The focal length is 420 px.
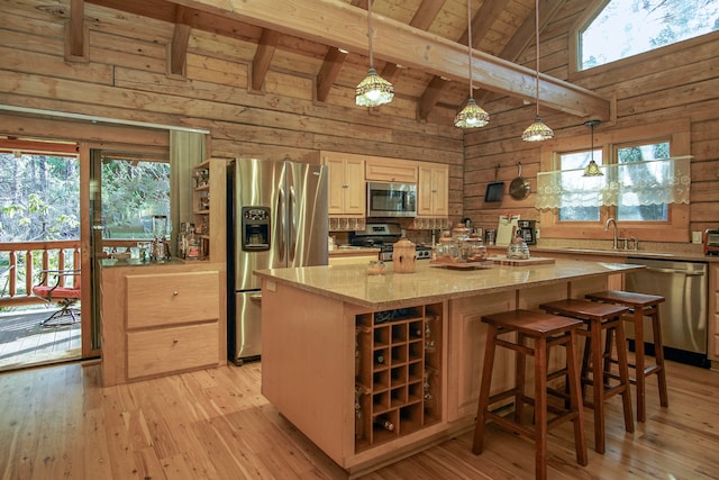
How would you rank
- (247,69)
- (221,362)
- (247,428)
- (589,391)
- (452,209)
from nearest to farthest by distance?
(247,428) < (589,391) < (221,362) < (247,69) < (452,209)

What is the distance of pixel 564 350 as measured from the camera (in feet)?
9.53

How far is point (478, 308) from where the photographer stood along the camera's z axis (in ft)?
7.60

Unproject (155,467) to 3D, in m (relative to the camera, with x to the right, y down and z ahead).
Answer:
(-0.99, 1.10, 2.05)

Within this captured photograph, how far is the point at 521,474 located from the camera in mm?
1984

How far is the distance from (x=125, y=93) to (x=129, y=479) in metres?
3.11

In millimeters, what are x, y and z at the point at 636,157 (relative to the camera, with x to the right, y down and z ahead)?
(2889, -856, 4426)

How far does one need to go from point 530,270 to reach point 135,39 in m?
3.77

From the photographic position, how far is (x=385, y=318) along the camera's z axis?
6.88 ft

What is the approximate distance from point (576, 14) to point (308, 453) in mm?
5266

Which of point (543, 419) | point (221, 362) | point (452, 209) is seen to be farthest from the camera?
point (452, 209)

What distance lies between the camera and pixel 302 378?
7.34 feet

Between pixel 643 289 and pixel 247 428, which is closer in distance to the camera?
pixel 247 428

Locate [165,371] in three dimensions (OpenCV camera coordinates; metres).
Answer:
(-1.50, 1.02, 3.29)

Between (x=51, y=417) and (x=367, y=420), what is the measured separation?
6.61 ft

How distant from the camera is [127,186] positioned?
3.91 m

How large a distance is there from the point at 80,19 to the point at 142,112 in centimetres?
79

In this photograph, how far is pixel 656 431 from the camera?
243 cm

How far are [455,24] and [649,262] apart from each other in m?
3.27

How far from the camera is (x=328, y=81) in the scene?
15.2ft

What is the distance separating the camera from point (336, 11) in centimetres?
280

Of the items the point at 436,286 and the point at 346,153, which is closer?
the point at 436,286
